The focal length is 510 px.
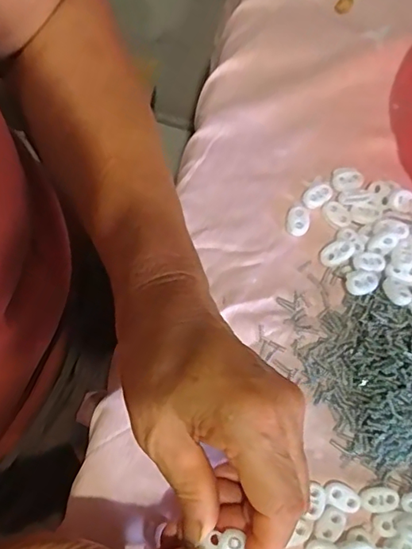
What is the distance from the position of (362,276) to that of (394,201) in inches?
2.45

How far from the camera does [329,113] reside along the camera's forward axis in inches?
17.49

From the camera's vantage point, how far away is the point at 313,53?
46.9 centimetres

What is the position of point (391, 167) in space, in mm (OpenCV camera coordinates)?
(129, -70, 427)

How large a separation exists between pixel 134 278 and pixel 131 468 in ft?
0.42

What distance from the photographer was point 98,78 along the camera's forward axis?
315 mm

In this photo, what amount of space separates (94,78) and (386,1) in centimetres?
29.2

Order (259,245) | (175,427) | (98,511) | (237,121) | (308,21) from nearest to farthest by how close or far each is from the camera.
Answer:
(175,427) → (98,511) → (259,245) → (237,121) → (308,21)

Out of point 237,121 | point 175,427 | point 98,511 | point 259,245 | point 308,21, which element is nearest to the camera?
point 175,427

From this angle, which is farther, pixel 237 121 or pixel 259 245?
pixel 237 121

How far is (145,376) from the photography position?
0.23 meters

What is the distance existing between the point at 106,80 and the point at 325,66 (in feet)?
0.69

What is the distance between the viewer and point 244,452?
0.677 ft

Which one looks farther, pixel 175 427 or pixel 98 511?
pixel 98 511

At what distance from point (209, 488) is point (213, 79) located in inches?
12.97

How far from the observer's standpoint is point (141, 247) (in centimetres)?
26.0

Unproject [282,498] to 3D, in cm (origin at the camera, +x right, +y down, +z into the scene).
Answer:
(3.2, 9.4, 20.6)

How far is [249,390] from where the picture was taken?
0.700 ft

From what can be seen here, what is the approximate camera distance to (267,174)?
0.41 metres

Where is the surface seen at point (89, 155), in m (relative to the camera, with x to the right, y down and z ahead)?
(-0.064, -0.061, 0.287)

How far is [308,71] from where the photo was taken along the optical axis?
459 mm

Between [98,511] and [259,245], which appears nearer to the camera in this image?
[98,511]
